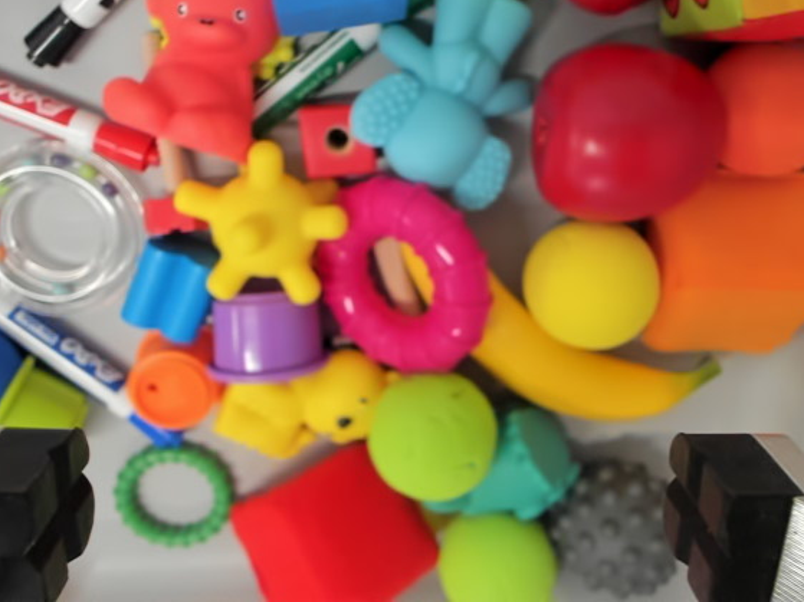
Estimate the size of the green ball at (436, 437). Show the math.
Physical size ≈ 5.9 cm
Endpoints: (368, 437), (496, 437)
Size in the image = 496 - 368 = 128 px
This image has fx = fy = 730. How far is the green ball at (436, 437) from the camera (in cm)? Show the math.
Distance = focal length · physical size / size in the image = 730 · 5.9 / 128 = 33.6 cm
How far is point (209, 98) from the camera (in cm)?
30.0
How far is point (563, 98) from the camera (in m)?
0.297
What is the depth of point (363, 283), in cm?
35.2
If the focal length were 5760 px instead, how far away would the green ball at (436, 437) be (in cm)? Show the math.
Distance = focal length · physical size / size in the image = 5760 · 5.9 / 128 = 265.5 cm
